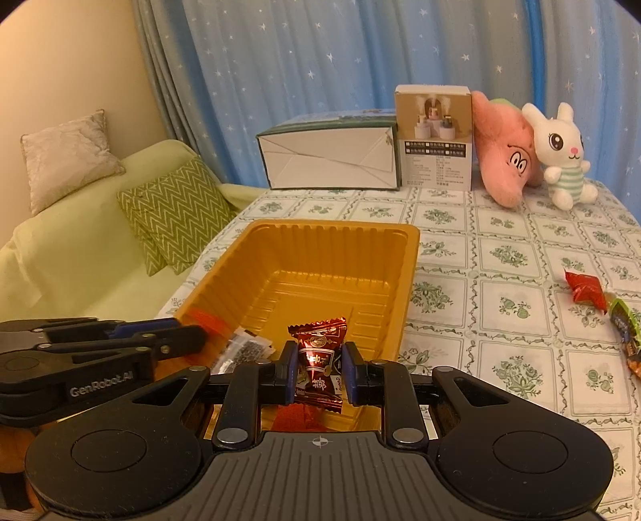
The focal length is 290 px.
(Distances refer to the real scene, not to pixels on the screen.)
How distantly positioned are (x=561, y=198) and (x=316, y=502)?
1.792ft

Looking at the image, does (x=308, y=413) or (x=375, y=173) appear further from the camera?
(x=375, y=173)

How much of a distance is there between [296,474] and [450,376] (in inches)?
2.25

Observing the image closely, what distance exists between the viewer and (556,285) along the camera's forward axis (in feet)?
0.92

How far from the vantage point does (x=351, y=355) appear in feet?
0.38

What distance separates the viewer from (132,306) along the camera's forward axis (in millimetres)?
952

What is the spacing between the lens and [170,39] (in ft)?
2.89

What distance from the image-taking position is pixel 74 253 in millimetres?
876

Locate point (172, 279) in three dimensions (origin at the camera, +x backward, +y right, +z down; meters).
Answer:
(-1.036, -0.554, 0.006)

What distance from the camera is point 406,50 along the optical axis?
0.59 metres

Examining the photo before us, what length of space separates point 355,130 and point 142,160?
105.6cm

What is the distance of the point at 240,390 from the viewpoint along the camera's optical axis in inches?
2.99

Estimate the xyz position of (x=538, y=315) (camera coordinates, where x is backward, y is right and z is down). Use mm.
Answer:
(-258, 236, 41)

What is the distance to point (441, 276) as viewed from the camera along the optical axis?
33.4 cm

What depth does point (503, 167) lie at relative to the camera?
406mm

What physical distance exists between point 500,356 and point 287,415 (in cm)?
20.0

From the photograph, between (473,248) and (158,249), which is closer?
(473,248)

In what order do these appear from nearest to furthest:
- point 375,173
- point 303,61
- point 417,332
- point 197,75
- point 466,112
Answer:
point 417,332 < point 466,112 < point 375,173 < point 303,61 < point 197,75

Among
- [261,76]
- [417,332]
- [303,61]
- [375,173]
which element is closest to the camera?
[417,332]

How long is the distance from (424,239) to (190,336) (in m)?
0.33

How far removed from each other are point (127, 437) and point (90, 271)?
126.4 centimetres

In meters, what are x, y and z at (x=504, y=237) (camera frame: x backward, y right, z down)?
(-0.362, 0.260, -0.057)

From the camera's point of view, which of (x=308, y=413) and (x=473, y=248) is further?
(x=473, y=248)
